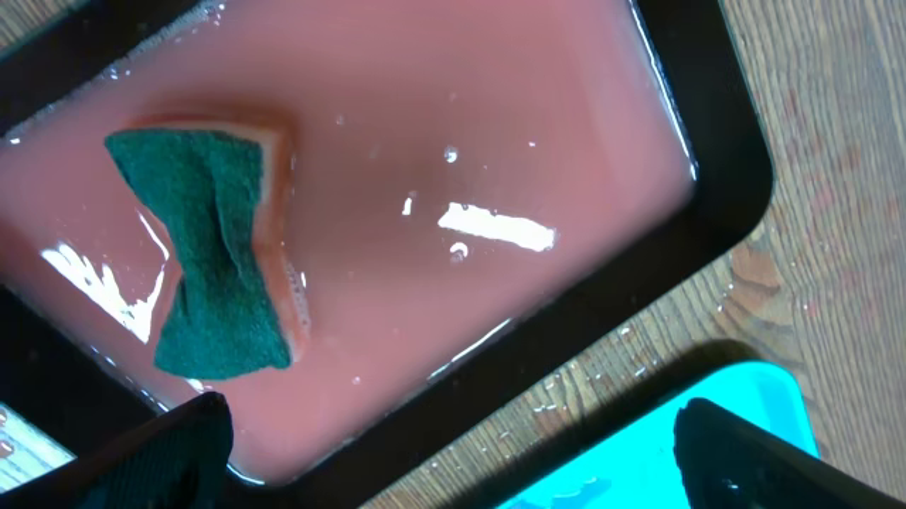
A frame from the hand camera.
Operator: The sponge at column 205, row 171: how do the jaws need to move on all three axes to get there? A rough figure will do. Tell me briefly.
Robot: 8 cm left, 3 cm up and 7 cm forward, gripper frame.
